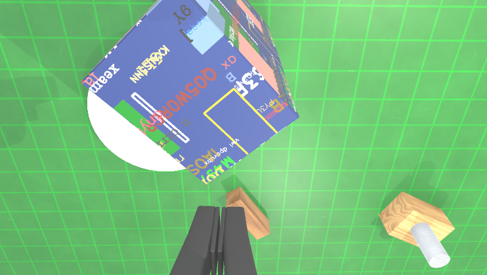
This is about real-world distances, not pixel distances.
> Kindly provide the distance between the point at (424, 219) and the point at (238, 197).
Approximately 25.6 cm.
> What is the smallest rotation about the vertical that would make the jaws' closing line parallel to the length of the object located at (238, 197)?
Approximately 56 degrees.
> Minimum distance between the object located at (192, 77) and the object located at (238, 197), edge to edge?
Approximately 17.3 cm.
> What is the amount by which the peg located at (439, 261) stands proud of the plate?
Approximately 5.4 cm.
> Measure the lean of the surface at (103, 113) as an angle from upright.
Approximately 66 degrees.
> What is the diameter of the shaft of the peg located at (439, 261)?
Approximately 2.6 cm.
